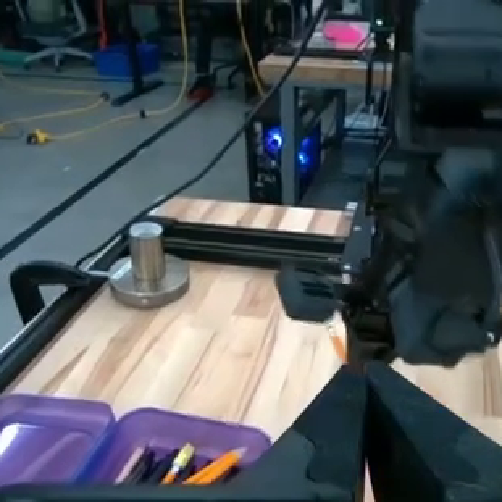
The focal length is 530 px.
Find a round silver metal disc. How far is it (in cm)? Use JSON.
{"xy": [142, 296], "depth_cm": 61.7}
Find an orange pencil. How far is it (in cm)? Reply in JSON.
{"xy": [225, 462], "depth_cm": 41.9}
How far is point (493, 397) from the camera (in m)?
0.51
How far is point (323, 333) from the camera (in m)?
0.59
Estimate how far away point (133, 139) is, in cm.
352.6
